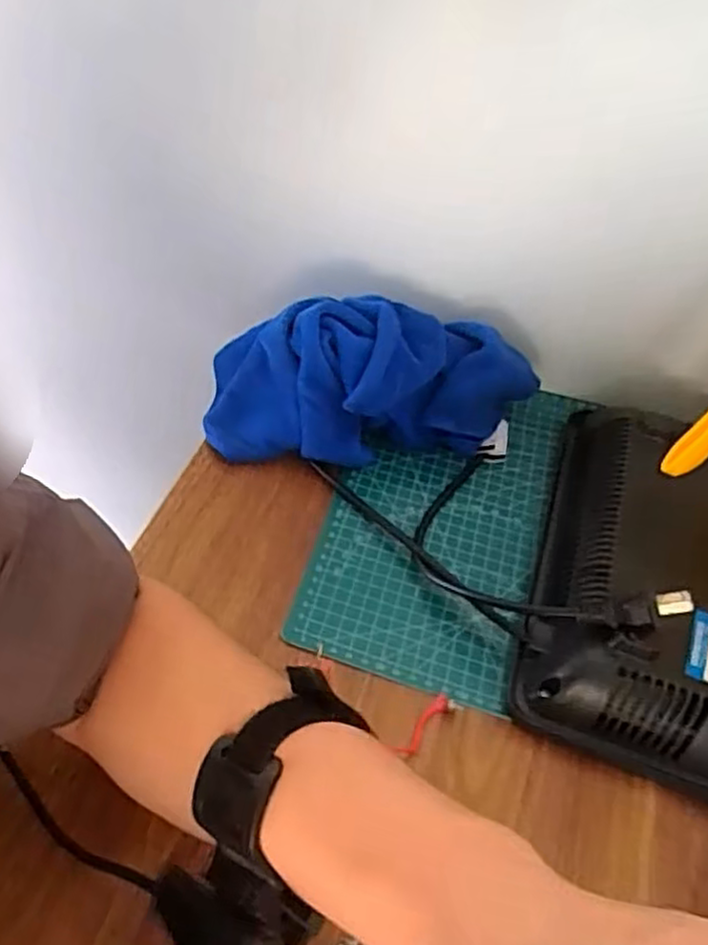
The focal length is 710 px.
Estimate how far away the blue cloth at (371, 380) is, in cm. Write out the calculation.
Edge pixels: (215, 380), (539, 382)
Physical size ≈ 24.2 cm
Apparent size = sqrt((539 - 215)^2 + (382 - 380)^2) = 324 px
Depth = focal length * physical size / apparent size = 710 * 24.2 / 324 = 53.0 cm
